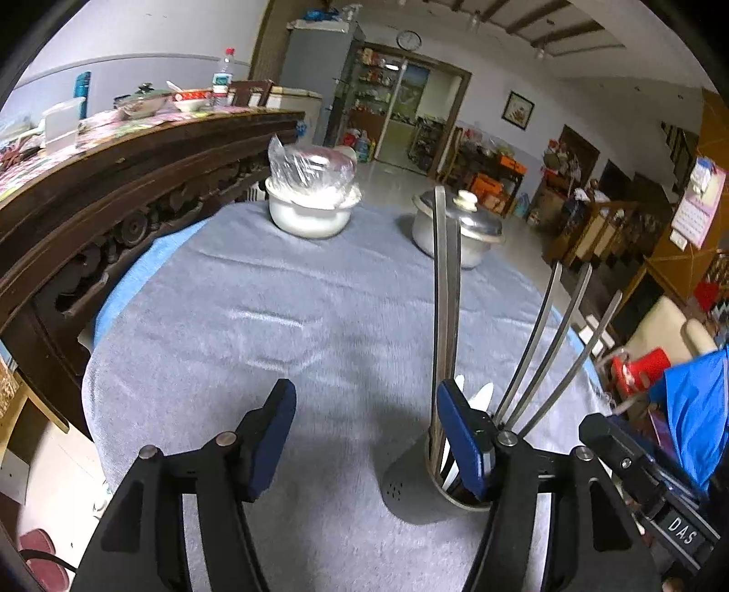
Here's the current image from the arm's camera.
Operator: How far off is the surface at (x=327, y=511) from the surface at (x=522, y=269)?
Robot: 2768 mm
Operator: Which one is farther, camera-wise: the surface at (x=477, y=480) or the surface at (x=583, y=336)?
Robot: the surface at (x=583, y=336)
Operator: Which would the camera see as farther away: the surface at (x=522, y=269) or the surface at (x=327, y=511)?
Robot: the surface at (x=522, y=269)
Operator: Check which of the surface at (x=169, y=136) and the surface at (x=399, y=161) is farther from the camera.
Robot: the surface at (x=399, y=161)
